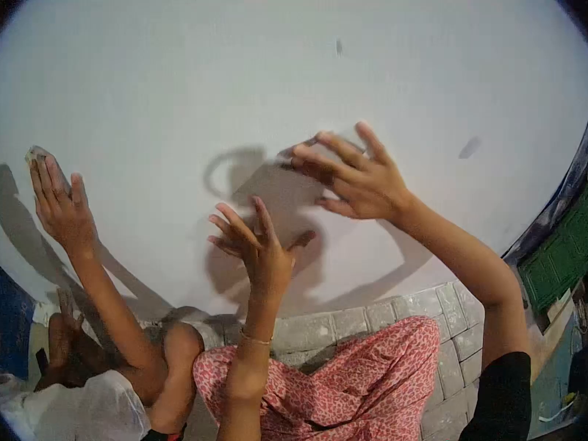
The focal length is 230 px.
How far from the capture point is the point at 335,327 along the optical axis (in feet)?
2.059

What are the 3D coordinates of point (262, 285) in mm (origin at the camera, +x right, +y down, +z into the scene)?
(-47, 96, 323)

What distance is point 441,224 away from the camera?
25.7 centimetres

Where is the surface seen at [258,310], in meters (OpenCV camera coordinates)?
(-0.053, 0.136, 0.321)

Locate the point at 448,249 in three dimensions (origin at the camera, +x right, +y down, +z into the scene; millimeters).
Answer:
(212, 39, 255)

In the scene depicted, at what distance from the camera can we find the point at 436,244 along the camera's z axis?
10.39 inches

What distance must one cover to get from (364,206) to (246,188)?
150mm

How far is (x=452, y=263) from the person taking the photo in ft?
0.835

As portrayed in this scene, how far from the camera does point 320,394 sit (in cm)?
39.6

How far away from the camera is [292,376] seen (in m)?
0.410

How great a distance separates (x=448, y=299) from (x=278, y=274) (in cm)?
76.9

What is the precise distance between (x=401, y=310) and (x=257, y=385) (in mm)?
565

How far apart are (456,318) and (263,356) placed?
790 mm

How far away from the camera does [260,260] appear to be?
1.051ft

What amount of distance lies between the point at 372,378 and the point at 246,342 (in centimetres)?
33.7

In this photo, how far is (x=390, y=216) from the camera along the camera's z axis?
27.8 cm

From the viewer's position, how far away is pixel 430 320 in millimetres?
465

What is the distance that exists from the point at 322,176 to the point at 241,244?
15.0cm
